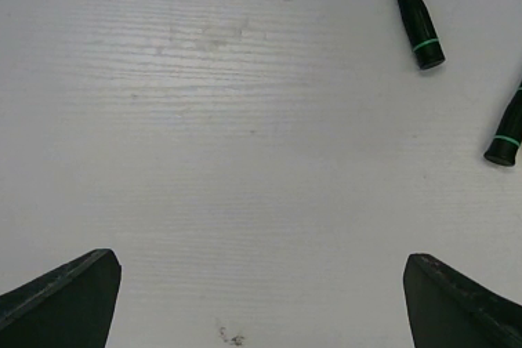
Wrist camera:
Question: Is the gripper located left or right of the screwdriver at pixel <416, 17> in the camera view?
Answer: Left

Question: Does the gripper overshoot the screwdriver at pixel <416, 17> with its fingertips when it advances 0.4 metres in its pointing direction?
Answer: Yes

